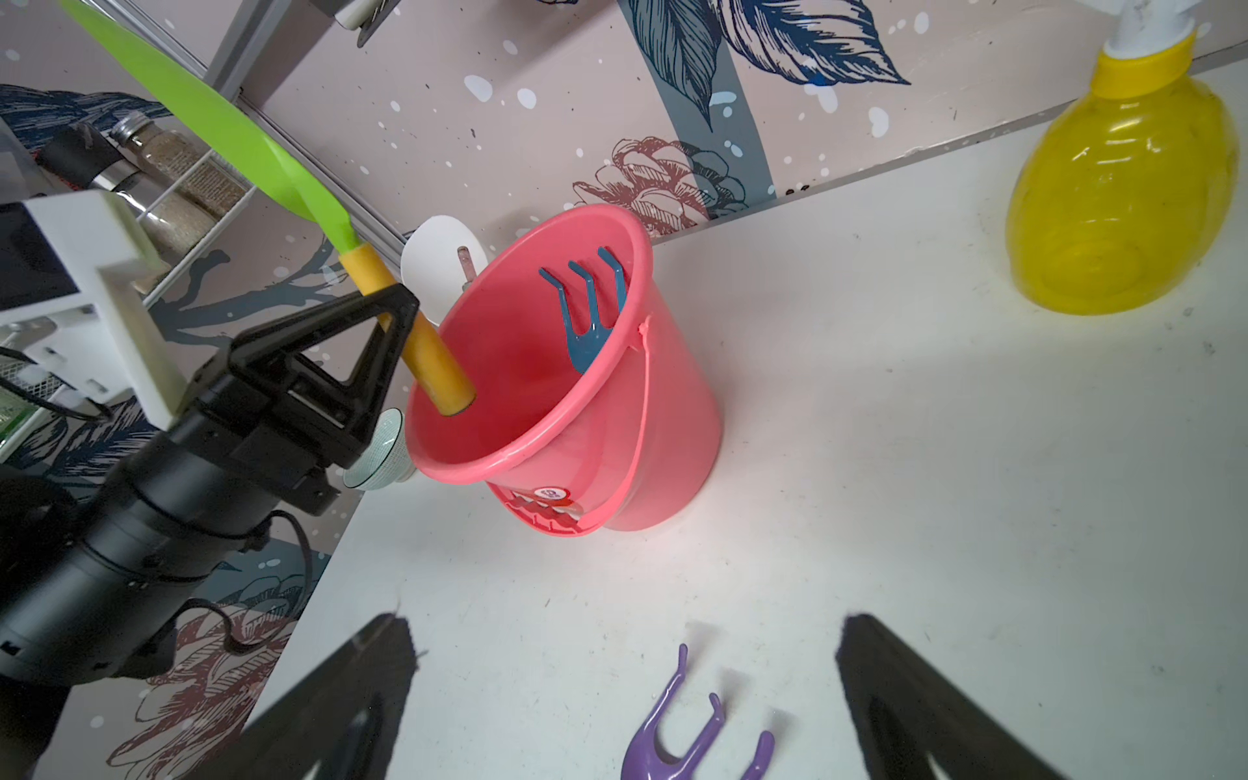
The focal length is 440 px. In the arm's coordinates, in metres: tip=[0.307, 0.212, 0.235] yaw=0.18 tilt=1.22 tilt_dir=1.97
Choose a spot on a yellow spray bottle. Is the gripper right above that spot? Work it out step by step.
Yellow spray bottle: pixel (1124, 188)
Spot straight below the gripper: (835, 725)
Offset right in the image ≈ 0.213 m
Offset up in the image ≈ 0.191 m
Image right, in the arm's axes = (cos(yaw), sin(yaw)) = (cos(0.18), sin(0.18)) = (0.984, 0.179)
Image up, in the arm's axes = (-sin(yaw), cos(yaw)) = (-0.179, 0.984)
Move = offset right * image right + offset up * image up = 0.213 * (0.984, 0.179) + 0.191 * (-0.179, 0.984) = (0.175, 0.226) m
New position = tip + move = (0.307, 0.212) + (0.175, 0.226) = (0.482, 0.438) m
Distance to move = sqrt(0.175^2 + 0.226^2) = 0.286 m
Lined up (within 0.02 m)? 0.286 >= 0.02, so no
